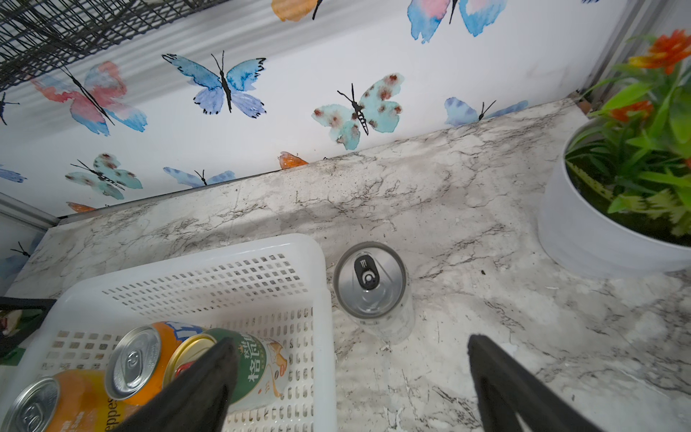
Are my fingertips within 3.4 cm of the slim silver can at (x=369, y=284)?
nope
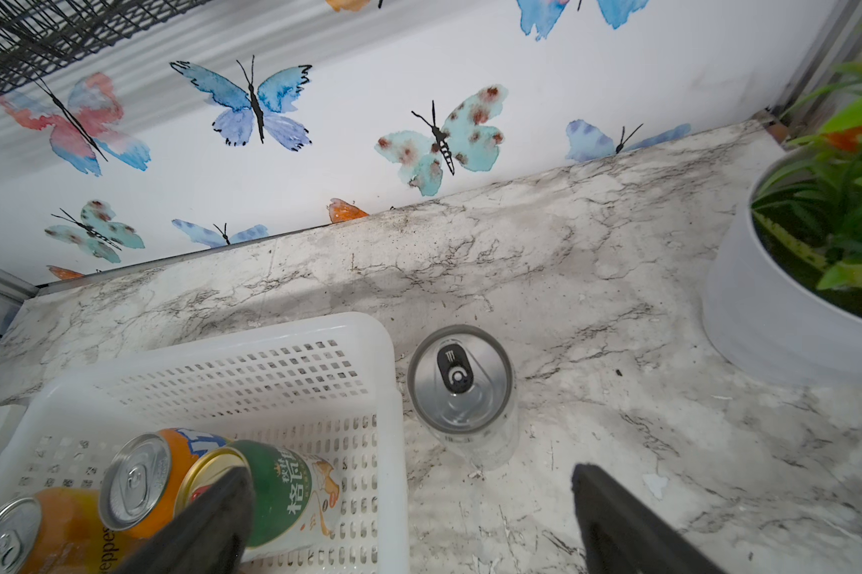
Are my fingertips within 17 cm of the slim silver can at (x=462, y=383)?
yep
